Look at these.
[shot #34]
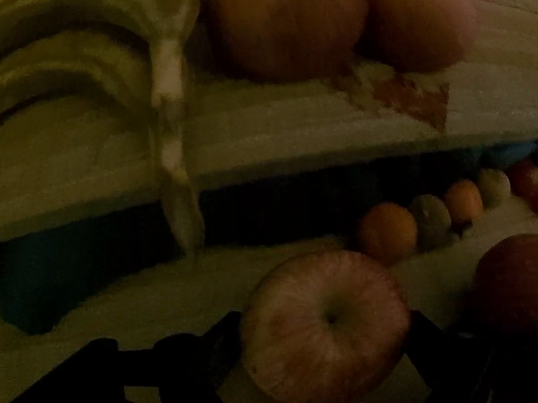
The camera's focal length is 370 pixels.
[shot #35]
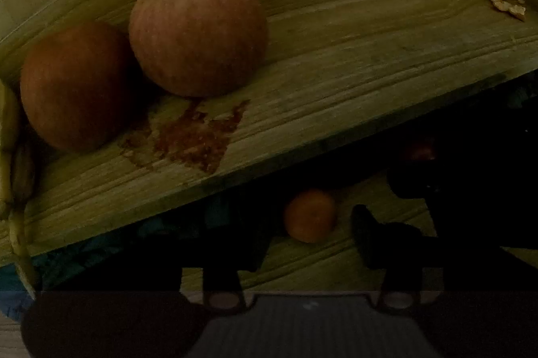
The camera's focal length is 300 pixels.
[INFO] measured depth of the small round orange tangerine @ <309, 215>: 14.8 centimetres
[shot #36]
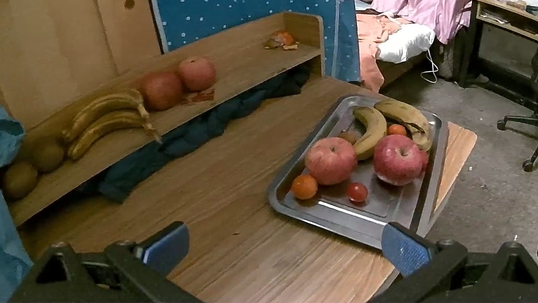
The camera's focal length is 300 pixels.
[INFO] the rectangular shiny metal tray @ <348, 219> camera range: 36.2 centimetres
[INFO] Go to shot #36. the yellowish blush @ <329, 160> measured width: 6.6 centimetres
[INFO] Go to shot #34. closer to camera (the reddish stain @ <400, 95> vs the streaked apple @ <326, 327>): the streaked apple
